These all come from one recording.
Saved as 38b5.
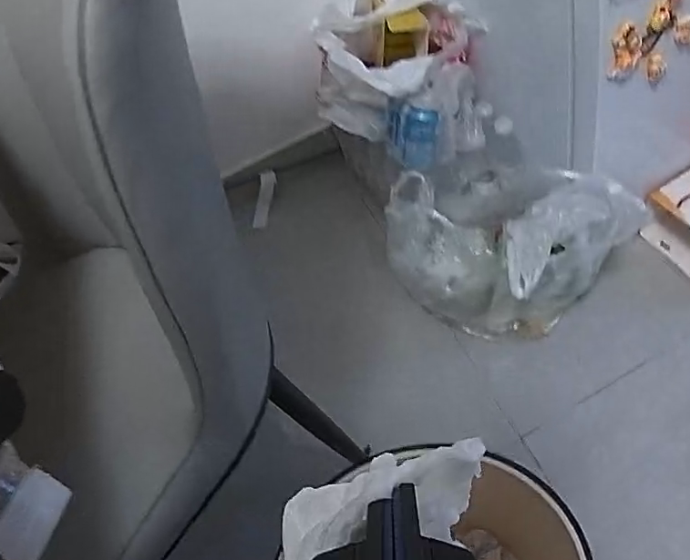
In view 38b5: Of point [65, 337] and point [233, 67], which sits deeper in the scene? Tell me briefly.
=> Point [233, 67], it's more distant.
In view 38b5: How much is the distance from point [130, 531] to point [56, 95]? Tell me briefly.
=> Best guess: 42.5 cm.
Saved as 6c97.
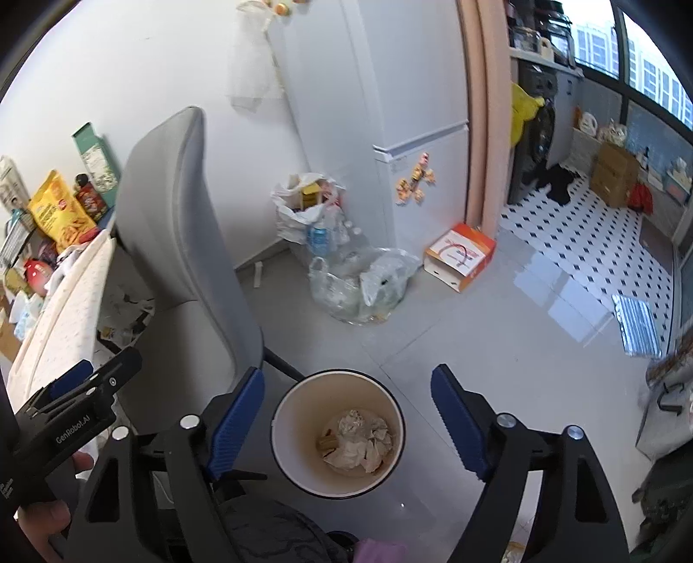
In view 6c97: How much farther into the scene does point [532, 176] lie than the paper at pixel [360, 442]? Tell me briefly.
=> 63.8 cm farther.
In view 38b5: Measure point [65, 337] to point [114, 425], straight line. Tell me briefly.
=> Best guess: 15.0 cm.
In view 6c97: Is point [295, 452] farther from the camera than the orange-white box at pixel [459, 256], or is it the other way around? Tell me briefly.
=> The orange-white box at pixel [459, 256], by depth.
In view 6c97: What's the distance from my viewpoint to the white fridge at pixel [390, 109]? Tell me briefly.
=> Roughly 57.2 cm.
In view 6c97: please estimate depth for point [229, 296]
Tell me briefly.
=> I'd estimate 43.5 cm.
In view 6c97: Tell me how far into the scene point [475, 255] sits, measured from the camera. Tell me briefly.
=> It's about 97.5 cm away.
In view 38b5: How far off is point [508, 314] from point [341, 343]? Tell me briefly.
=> ~30.0 cm
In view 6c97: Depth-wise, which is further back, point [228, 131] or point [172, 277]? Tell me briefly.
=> The farther one is point [228, 131].
